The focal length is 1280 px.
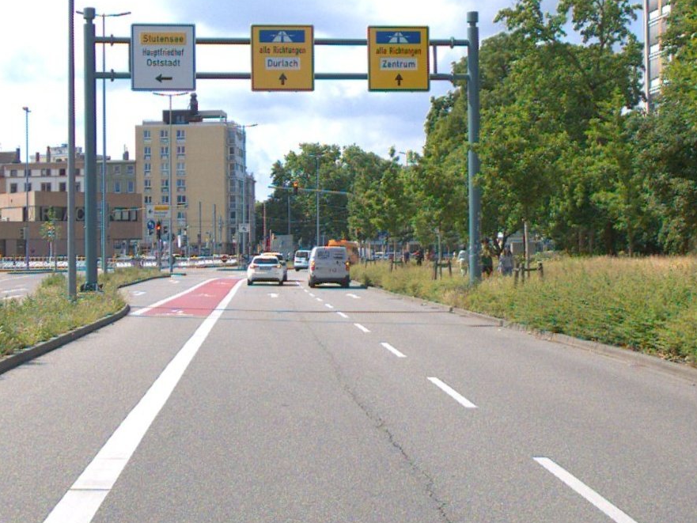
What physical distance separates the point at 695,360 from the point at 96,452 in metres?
9.00

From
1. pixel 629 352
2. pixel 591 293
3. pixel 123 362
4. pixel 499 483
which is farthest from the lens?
pixel 591 293

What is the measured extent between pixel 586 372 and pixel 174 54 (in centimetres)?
2135

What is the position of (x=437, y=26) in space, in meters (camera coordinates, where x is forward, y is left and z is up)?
(35.60, -2.46, 6.24)

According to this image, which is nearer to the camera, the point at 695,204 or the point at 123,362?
the point at 123,362

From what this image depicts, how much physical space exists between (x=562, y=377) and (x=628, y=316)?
3345mm

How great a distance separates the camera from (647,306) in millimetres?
18493

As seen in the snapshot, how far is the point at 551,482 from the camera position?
27.7 feet

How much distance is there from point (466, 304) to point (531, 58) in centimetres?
3618

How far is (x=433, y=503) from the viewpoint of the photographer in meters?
7.73

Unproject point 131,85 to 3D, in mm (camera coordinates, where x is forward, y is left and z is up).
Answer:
(34673, 5932, 4578)

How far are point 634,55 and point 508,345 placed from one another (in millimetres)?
50564

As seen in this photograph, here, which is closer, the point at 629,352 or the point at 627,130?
the point at 629,352

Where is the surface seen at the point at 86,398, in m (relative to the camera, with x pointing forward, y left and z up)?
(12.50, 2.58, -1.28)

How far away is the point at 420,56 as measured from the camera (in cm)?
3580

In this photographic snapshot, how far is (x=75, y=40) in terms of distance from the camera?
2953 cm

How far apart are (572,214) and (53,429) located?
5552 centimetres

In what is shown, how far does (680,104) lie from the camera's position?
15.1m

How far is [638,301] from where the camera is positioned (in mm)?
18524

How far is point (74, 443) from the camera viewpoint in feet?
31.7

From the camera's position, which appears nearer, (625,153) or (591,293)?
(591,293)

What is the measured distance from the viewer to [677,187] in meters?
48.7

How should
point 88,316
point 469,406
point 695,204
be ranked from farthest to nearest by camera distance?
point 695,204, point 88,316, point 469,406
